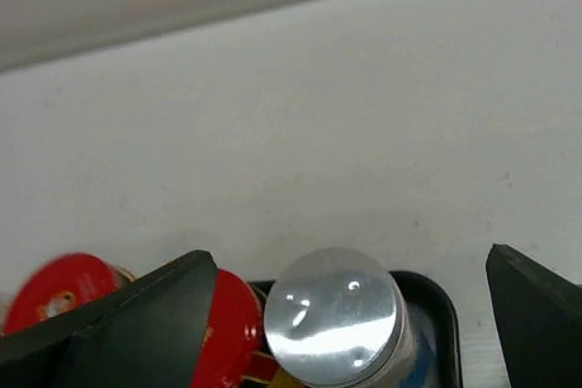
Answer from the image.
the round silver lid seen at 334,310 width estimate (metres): 0.057
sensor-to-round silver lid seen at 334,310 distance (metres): 0.204
